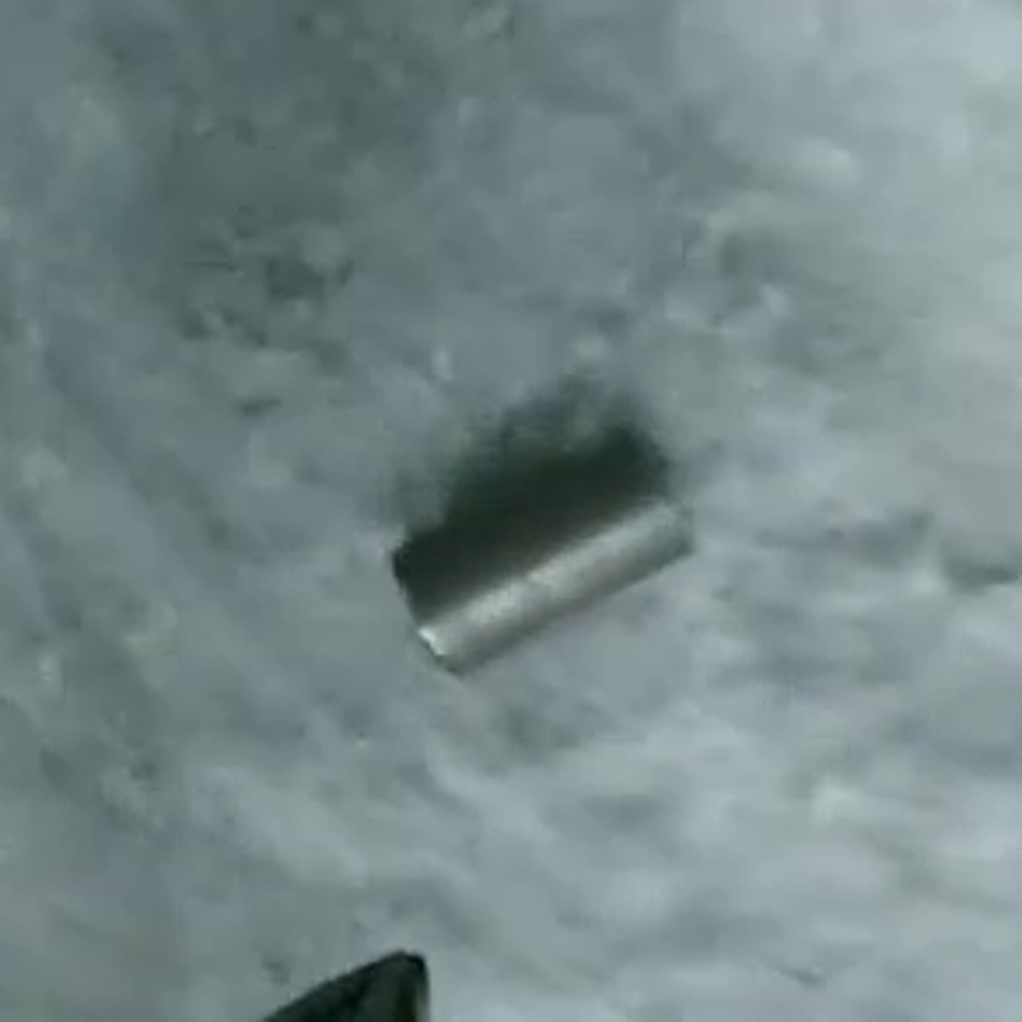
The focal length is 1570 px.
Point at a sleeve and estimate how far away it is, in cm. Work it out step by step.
Location: (540, 547)
Opposite edges: (404, 593), (667, 455)
Apparent size = sqrt((667 - 404)^2 + (593 - 455)^2) = 297 px
True size: about 3.9 cm
Depth = focal length * true size / apparent size = 1570 * 3.9 / 297 = 20.6 cm
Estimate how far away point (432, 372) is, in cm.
20.3
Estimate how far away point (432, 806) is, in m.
0.206
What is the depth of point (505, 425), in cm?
20.3
